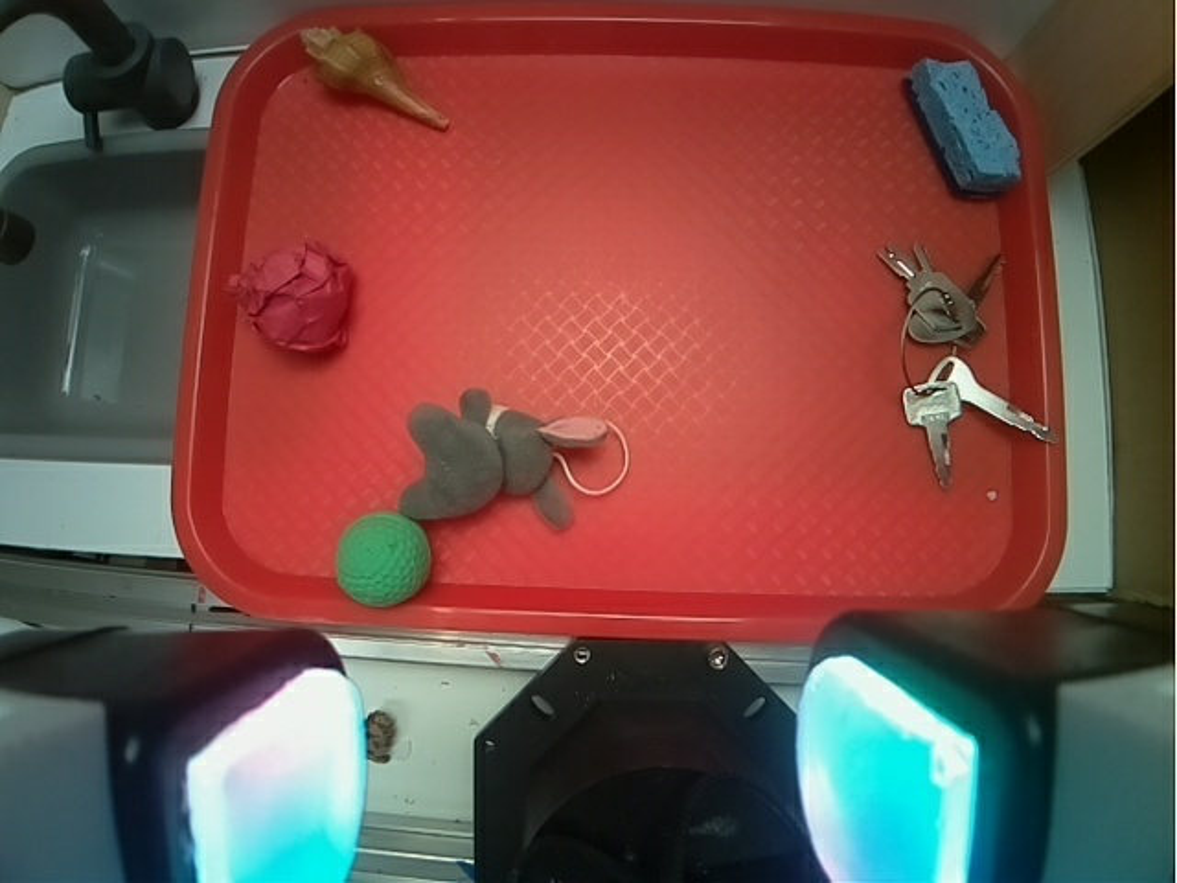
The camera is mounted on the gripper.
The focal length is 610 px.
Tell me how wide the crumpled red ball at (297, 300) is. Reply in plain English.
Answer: Maybe 0.05 metres.
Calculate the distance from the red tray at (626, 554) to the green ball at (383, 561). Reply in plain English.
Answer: Looks like 0.11 metres.
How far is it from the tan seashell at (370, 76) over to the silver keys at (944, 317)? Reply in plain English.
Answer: About 0.30 metres.
